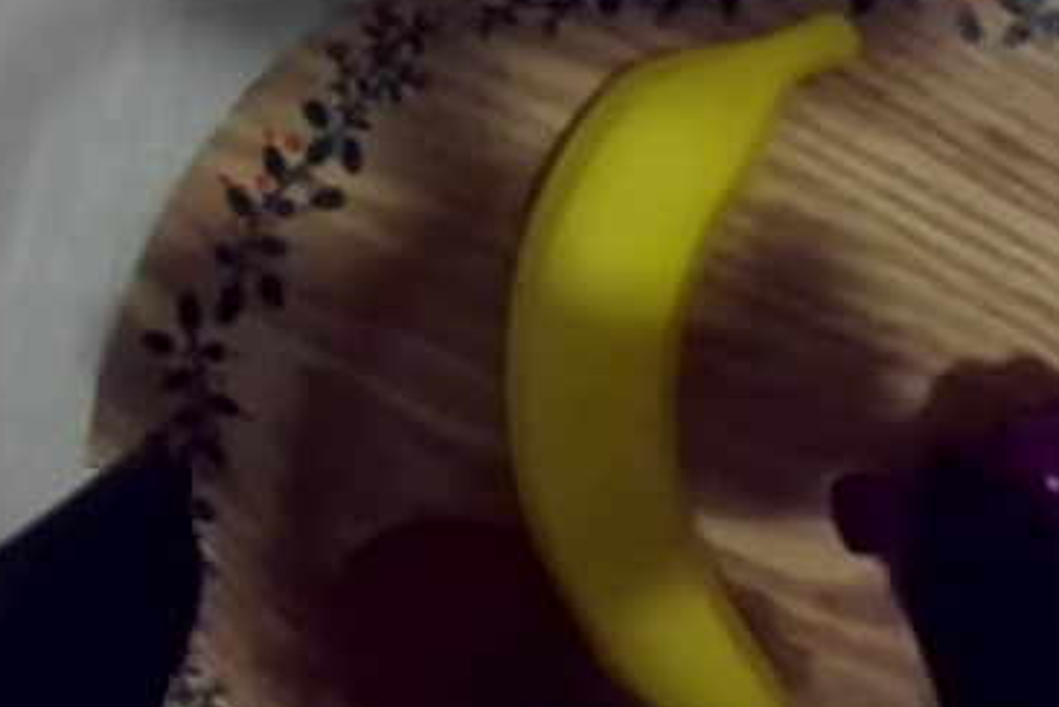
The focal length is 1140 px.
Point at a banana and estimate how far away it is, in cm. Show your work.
Pixel: (621, 365)
Endpoints: (634, 699), (694, 50)
Size in pixels = √((694 − 634)² + (699 − 50)²) = 652 px
Real size ≈ 12.5 cm
Depth = focal length × real size / size in pixels = 1140 × 12.5 / 652 = 21.9 cm
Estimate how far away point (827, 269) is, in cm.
22.9
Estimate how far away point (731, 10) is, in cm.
22.4
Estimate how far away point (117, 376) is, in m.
0.23
